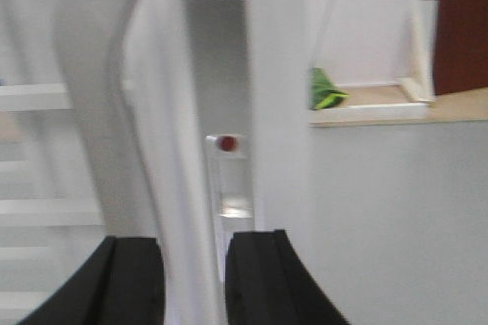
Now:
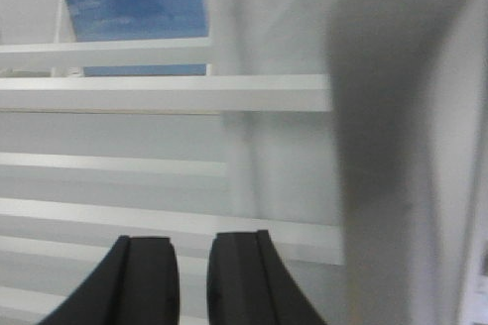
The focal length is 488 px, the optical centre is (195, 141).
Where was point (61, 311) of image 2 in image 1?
on the gripper
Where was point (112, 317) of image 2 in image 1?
on the gripper
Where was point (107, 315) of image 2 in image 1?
on the gripper
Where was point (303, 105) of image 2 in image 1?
[68, 104]
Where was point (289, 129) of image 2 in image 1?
[63, 123]
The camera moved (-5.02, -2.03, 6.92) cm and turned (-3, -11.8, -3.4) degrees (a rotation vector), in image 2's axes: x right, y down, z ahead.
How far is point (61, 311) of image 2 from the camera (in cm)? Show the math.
Match in image 1: it moves with the camera, so can't triangulate
Depth by eye ≈ 8.3 cm
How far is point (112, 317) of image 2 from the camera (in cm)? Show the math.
Match in image 1: it moves with the camera, so can't triangulate
Depth by eye ≈ 8.3 cm
